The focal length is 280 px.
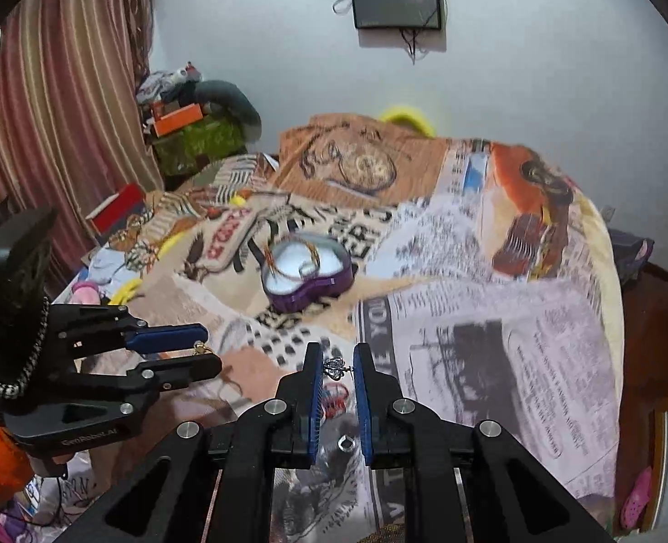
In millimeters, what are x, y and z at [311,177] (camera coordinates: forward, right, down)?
(584, -48, -202)

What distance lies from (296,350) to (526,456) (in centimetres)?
19.5

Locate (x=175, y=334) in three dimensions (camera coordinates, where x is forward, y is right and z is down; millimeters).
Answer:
(166, -108, 42)

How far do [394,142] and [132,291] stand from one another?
0.765 metres

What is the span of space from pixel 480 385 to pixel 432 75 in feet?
4.434

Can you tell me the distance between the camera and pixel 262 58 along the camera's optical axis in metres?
1.243

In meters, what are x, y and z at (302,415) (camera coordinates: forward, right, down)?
(0.074, -0.009, 0.042)

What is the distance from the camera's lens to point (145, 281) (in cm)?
42.1

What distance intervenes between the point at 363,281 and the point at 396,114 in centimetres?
125.4

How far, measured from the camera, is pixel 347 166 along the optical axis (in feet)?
1.926

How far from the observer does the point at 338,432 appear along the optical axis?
16.9 cm

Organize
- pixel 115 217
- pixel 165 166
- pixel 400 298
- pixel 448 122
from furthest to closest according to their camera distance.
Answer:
pixel 165 166, pixel 448 122, pixel 115 217, pixel 400 298

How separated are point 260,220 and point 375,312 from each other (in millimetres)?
255

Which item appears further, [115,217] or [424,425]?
[115,217]

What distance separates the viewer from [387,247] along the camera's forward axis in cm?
35.0

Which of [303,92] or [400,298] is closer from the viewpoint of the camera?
[400,298]

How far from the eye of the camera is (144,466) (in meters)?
0.046

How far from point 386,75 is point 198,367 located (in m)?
1.439

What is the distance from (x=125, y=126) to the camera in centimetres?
123.0

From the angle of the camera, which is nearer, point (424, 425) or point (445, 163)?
point (424, 425)

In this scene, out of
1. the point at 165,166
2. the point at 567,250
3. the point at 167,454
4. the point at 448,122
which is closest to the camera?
the point at 167,454

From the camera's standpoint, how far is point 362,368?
98mm

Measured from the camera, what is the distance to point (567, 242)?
38.1cm
